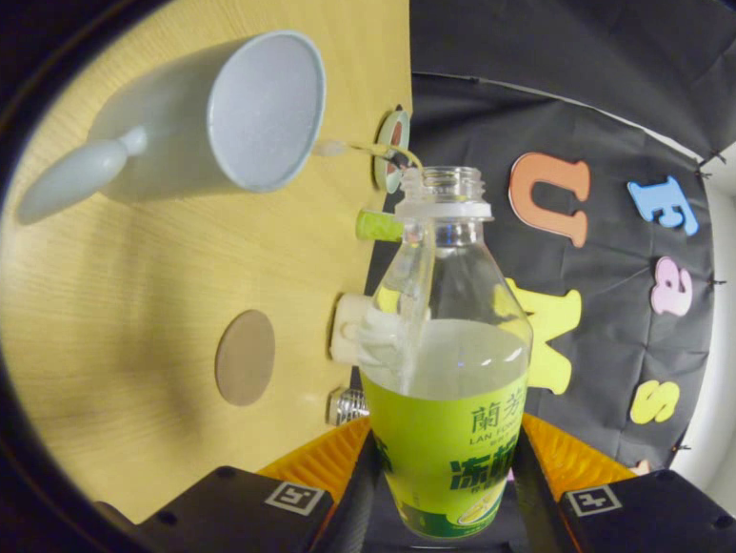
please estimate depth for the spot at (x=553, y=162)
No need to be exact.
Estimated at 74 cm.

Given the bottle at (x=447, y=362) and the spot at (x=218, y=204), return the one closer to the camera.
It looks like the bottle at (x=447, y=362) is nearer.

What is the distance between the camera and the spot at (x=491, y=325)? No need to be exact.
The spot at (x=491, y=325) sits about 9 cm away.

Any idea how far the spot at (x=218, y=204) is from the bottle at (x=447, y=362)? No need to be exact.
Somewhere around 26 cm.

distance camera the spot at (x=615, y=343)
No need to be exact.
The depth is 66 cm.

